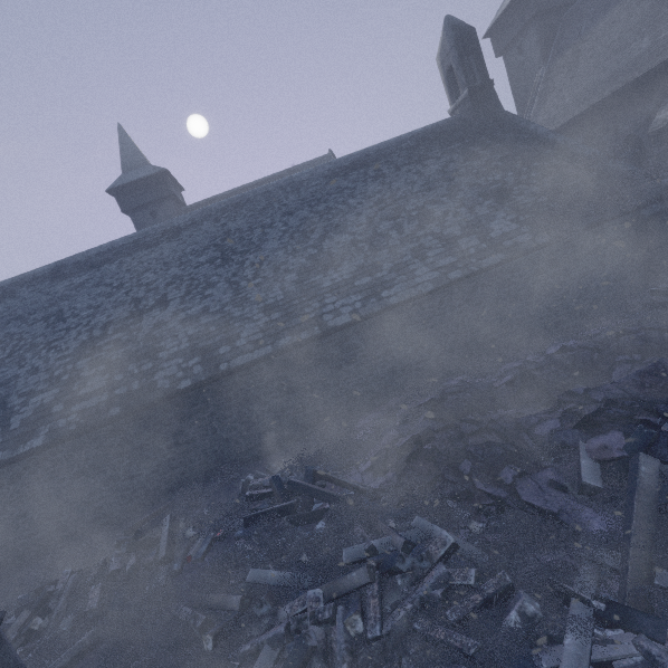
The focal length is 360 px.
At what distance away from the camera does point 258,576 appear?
5.43m

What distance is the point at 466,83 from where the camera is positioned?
15886 mm

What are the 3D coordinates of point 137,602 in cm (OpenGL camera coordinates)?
(-331, -453, -604)

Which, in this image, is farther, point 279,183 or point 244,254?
point 279,183

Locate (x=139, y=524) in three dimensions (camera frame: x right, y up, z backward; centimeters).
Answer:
(-463, -452, -851)

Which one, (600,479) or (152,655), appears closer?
(600,479)

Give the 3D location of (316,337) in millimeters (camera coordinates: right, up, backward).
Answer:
(-501, -110, -10331)

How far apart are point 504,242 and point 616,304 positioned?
4.17 m

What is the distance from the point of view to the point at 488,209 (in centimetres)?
1232

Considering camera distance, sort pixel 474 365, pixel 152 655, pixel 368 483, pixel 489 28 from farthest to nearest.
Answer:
1. pixel 489 28
2. pixel 474 365
3. pixel 368 483
4. pixel 152 655

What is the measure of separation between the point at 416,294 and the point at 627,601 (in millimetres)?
8043

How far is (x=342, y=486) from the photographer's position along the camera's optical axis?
7209mm

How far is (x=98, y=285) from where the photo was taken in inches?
551

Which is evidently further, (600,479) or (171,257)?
(171,257)

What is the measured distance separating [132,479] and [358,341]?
7.62 metres

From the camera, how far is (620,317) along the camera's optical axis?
10.3 metres

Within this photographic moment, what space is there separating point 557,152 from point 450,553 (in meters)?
15.0

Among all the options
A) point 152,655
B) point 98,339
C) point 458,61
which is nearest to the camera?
point 152,655

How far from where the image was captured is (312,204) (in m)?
14.5

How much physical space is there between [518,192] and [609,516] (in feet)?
37.3

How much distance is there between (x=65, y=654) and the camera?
5684 millimetres

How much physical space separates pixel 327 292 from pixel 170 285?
601 centimetres

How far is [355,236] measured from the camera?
1269 cm
